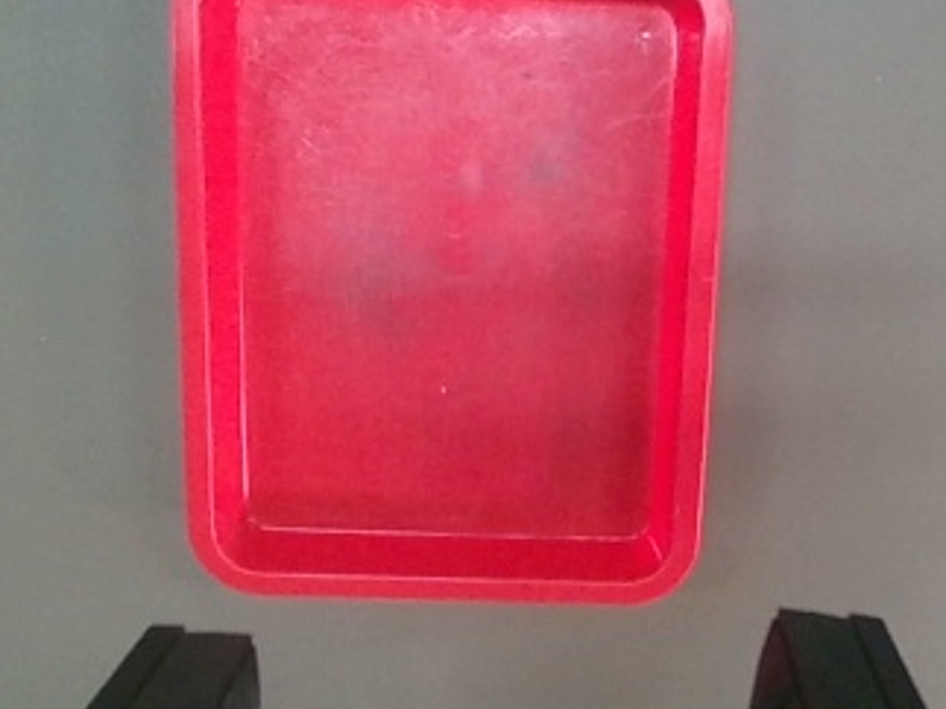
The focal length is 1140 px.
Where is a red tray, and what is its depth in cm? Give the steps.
Position in the image: (452, 145)
Edges: (181, 260), (714, 281)
Span in pixels = √((714 − 181)² + (281 − 260)²) = 533 px
True span ≈ 26.2 cm
Distance from the camera = focal length × true span / span in pixels = 1140 × 26.2 / 533 = 56.0 cm
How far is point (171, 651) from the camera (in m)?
0.20
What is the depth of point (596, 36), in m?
0.56
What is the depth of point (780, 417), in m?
0.61
